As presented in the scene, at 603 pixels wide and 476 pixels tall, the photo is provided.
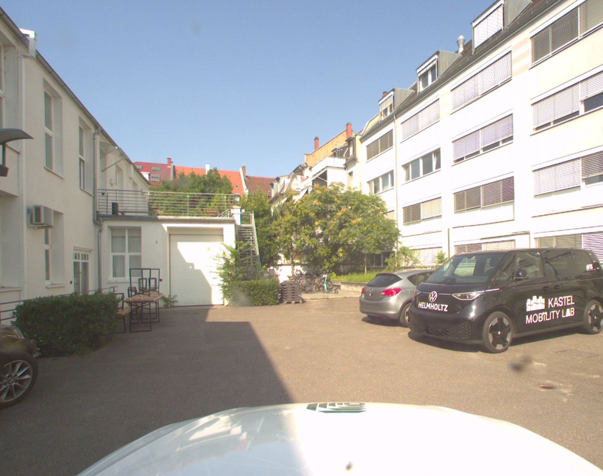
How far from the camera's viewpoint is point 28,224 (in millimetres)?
10679

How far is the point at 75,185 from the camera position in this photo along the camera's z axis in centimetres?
1426

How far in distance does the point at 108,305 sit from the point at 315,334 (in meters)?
4.22

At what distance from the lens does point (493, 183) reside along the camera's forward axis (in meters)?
18.1

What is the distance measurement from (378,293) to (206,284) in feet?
34.7

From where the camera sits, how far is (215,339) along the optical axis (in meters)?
7.70

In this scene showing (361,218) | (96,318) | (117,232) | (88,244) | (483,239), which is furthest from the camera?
(361,218)

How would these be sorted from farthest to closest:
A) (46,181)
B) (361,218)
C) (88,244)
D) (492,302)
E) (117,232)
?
(361,218) → (117,232) → (88,244) → (46,181) → (492,302)

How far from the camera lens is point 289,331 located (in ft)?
28.3

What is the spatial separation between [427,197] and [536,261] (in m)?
17.1

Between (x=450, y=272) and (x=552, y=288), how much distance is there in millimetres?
1940

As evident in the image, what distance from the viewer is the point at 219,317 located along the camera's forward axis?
11.5 meters

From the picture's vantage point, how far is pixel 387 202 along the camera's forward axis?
90.8ft

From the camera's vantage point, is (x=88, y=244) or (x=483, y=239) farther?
(x=483, y=239)

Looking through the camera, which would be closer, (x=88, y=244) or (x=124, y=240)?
(x=88, y=244)

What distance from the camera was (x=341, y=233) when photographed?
2417cm

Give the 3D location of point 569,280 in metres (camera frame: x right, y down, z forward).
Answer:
(5.52, 0.86, 6.85)

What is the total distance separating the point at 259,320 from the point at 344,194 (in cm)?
1740

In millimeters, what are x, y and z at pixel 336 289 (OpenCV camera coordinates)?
(2079, 2929, 20003)

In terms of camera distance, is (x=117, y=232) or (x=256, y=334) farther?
(x=117, y=232)

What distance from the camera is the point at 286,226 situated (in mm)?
23529

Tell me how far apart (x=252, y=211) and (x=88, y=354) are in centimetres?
2216

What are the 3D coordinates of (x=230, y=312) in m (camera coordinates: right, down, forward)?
(-2.52, 2.67, 13.03)
